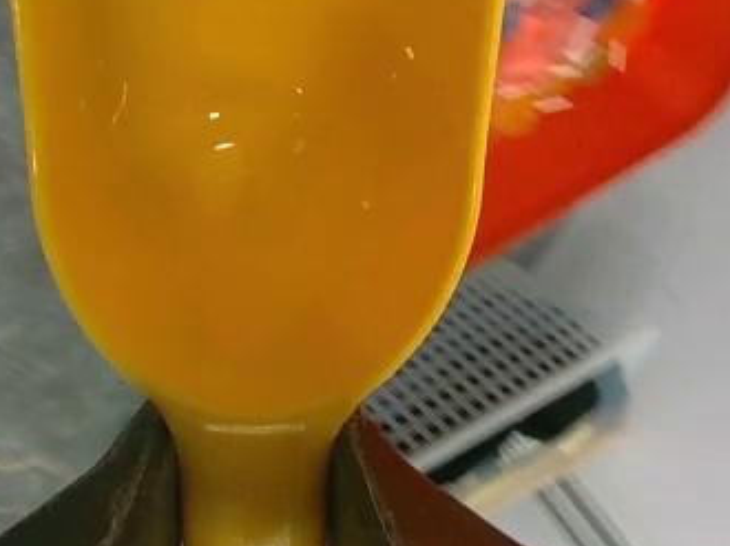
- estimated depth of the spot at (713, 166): 0.54 m.
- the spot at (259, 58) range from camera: 0.10 m.
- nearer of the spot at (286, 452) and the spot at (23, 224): The spot at (286, 452).
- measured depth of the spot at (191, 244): 0.11 m.
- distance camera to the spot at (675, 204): 0.57 m.
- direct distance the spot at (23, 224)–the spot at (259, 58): 0.20 m.
